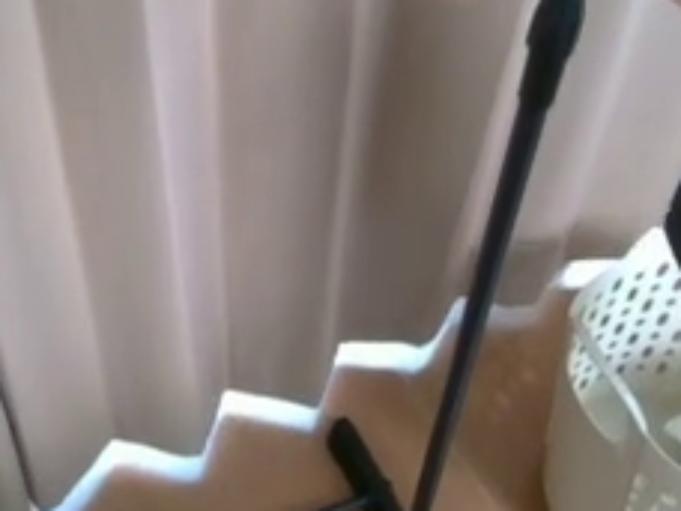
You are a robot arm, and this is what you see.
As for the surface at 503,309 and the surface at 16,43, the farther away is the surface at 503,309.
Along the camera's viewing axis, the surface at 652,482 is 1.066 m out.
From the lens, the surface at 449,252 is about 1.320 m away.
Of the surface at 213,497 and the surface at 126,306, the one nearer the lens is the surface at 126,306.
